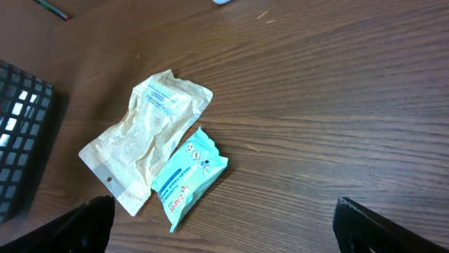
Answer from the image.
Question: What's the approach distance from the fingertips to the bag at <193, 168>?
Answer: 6.9 inches

Question: In this picture, how far from the camera is the white printed packet at <125, 157>?
Answer: 15.1 inches

Question: how far sideways is the bag at <193, 168> from the tool tip
Answer: left 1.5 inches

Question: From the jaws, how far left or right is the white printed packet at <125, 157>?
Answer: left 6.5 inches

